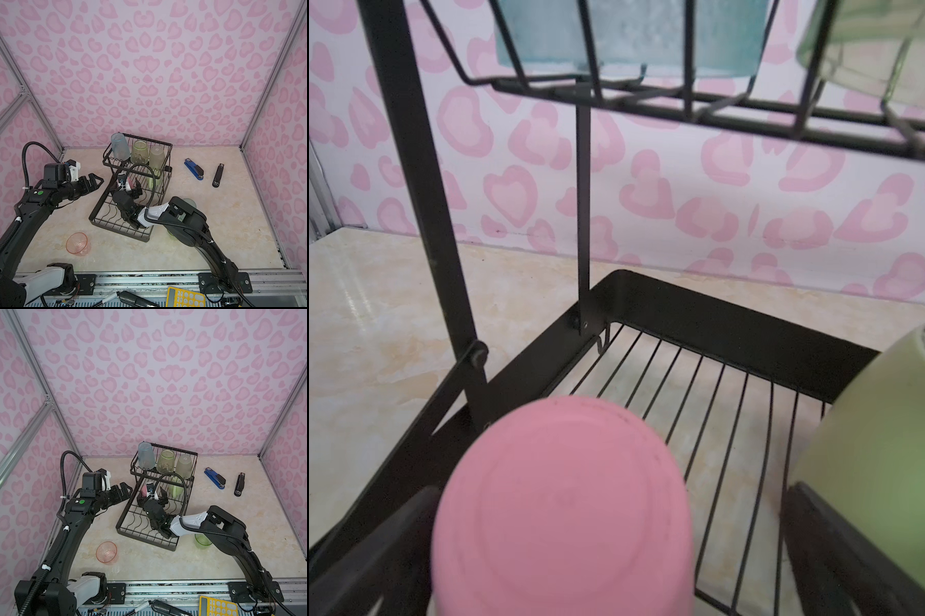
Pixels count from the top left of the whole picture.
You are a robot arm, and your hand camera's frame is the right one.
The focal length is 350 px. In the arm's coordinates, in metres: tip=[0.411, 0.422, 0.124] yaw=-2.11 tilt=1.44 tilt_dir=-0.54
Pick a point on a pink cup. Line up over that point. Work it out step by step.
Pink cup: pixel (564, 505)
Going straight down, the gripper lands at: (607, 507)
Error right in the image ≈ -0.008 m
Error up in the image ≈ -0.013 m
Image right, in the arm's axes = (cos(yaw), sin(yaw)) = (cos(-2.11), sin(-2.11)) = (-0.513, -0.858)
Image up, in the arm's axes = (-sin(yaw), cos(yaw)) = (0.858, -0.513)
Move = error right · image right + error up · image up = -0.008 · (-0.513, -0.858) + (-0.013) · (0.858, -0.513) = (-0.007, 0.014) m
Goal = tip + move = (0.411, 0.422) + (-0.007, 0.014) = (0.404, 0.436) m
Distance to move = √((-0.007)² + 0.014²) = 0.016 m
Already lined up (within 0.02 m)? 0.016 < 0.02, so yes
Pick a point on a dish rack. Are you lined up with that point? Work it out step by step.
Dish rack: pixel (733, 325)
Going straight down, the gripper lands at: (607, 507)
Error right in the image ≈ 0.095 m
Error up in the image ≈ 0.155 m
Image right, in the arm's axes = (cos(yaw), sin(yaw)) = (cos(-2.11), sin(-2.11)) = (-0.513, -0.858)
Image up, in the arm's axes = (-sin(yaw), cos(yaw)) = (0.858, -0.513)
Move = error right · image right + error up · image up = 0.095 · (-0.513, -0.858) + 0.155 · (0.858, -0.513) = (0.084, -0.161) m
Goal = tip + move = (0.411, 0.422) + (0.084, -0.161) = (0.495, 0.261) m
Distance to move = √(0.084² + (-0.161)²) = 0.182 m
Lined up (within 0.02 m)? 0.182 ≥ 0.02, so no
